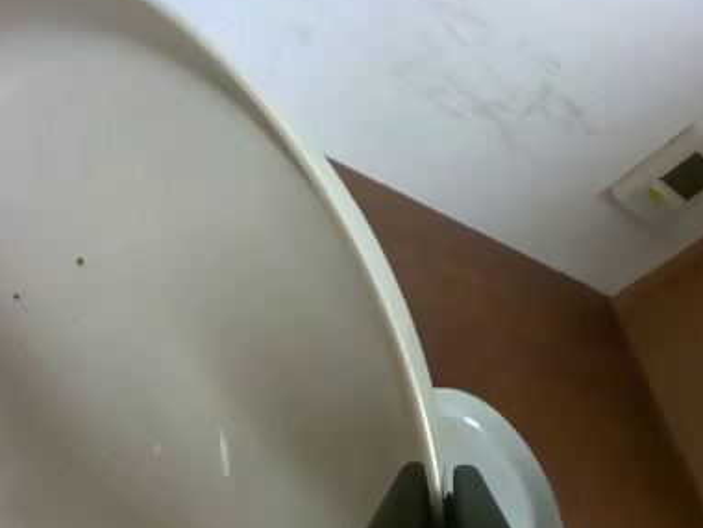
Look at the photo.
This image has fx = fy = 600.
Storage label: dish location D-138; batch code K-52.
> I'd like the distance from the camera to the white plate at 93,314. In metres, please. Reply in plain English.
The distance between the camera and the white plate at 93,314 comes out to 0.133 m.
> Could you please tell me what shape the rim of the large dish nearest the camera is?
Rounded and curved
> Find the real distance, not the image one, between the white plate at 93,314 and pixel 356,284. In metres, please. Reply in plain English.
Pixel 356,284 lies at a distance from the white plate at 93,314 of about 0.066 m.
> Which one's nearer, pixel 104,297 or pixel 359,97? Reply in plain English.
Depth-wise, of pixel 104,297 and pixel 359,97, the nearer is pixel 104,297.
> I'm trying to tell which is farther from the camera, pixel 380,36 or pixel 128,440. Reply in plain English.
Of pixel 380,36 and pixel 128,440, the more remote from the camera is pixel 380,36.
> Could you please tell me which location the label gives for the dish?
The label gives the dish's location as D-138.
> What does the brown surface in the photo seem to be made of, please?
Wood or a wood-look material
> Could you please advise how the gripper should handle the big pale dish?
Grip the rim gently but securely
